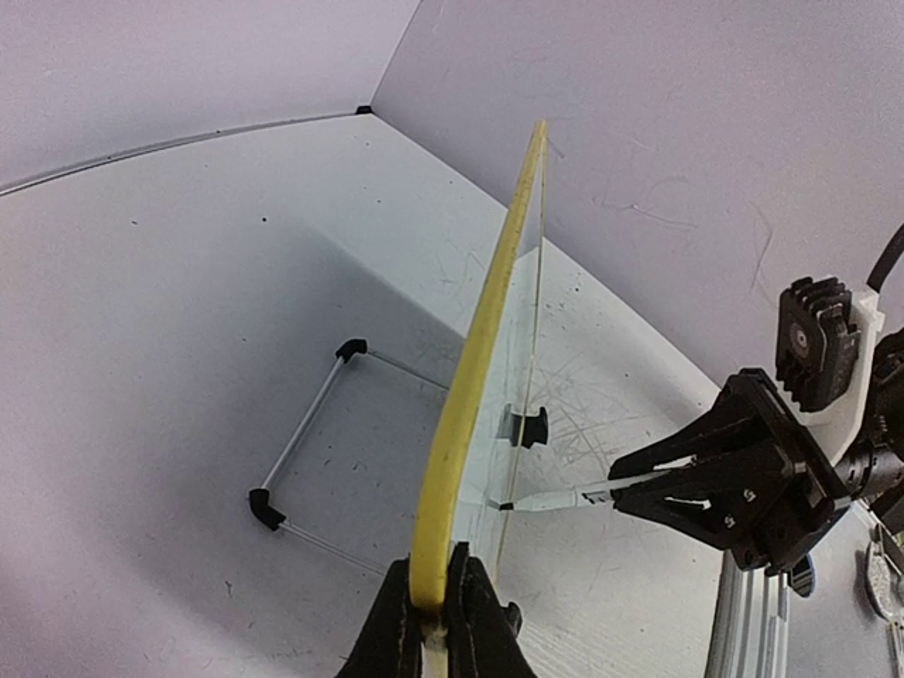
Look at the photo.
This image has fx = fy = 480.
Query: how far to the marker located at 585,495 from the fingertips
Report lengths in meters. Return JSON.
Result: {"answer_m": 0.129}
